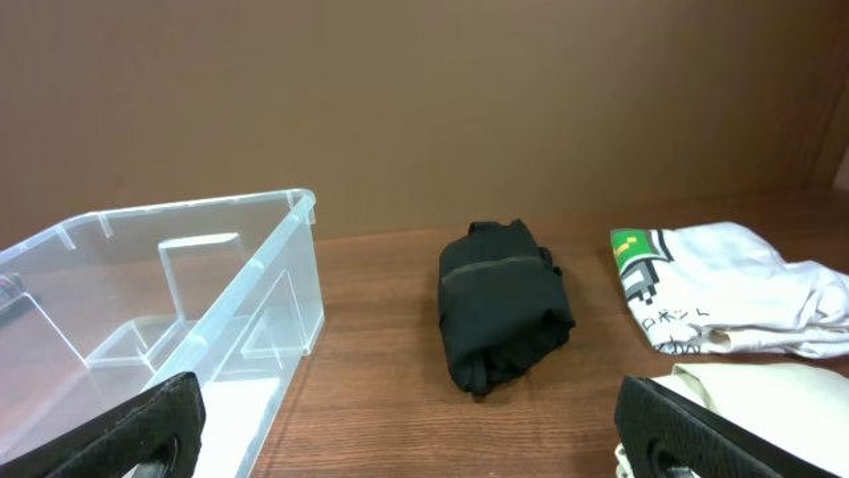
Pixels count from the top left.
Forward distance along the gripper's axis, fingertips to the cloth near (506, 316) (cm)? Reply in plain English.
Approximately 19.6 cm.
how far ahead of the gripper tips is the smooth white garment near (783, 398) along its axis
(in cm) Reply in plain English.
9.9 cm from the fingertips.
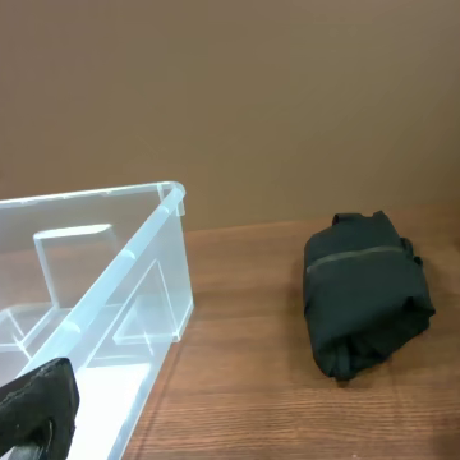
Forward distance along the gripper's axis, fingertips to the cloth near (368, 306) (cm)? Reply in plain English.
Approximately 19.4 cm.
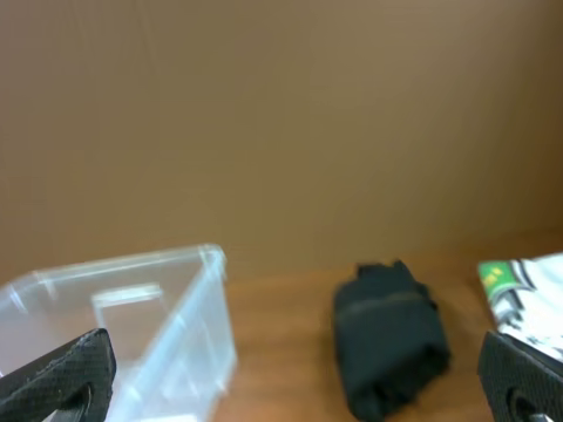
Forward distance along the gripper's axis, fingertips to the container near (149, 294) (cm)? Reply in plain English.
Approximately 30.3 cm.
